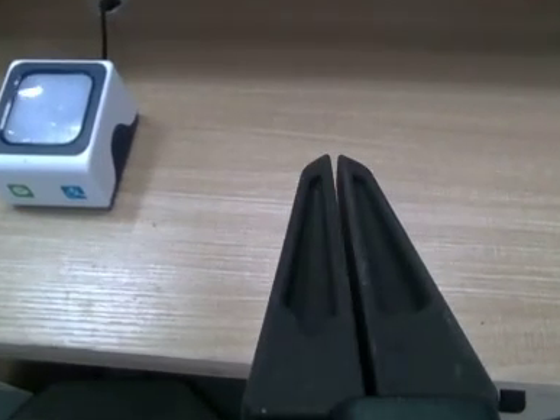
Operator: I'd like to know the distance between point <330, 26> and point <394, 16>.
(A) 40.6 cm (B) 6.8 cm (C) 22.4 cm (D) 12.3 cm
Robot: (B) 6.8 cm
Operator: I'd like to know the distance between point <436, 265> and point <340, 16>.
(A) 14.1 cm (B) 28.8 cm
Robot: (B) 28.8 cm
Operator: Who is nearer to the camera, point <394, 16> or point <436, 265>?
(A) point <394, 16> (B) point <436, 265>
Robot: (B) point <436, 265>
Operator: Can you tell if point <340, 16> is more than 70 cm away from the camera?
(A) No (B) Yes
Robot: (A) No
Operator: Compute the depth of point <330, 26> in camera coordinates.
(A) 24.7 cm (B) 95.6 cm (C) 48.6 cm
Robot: (C) 48.6 cm
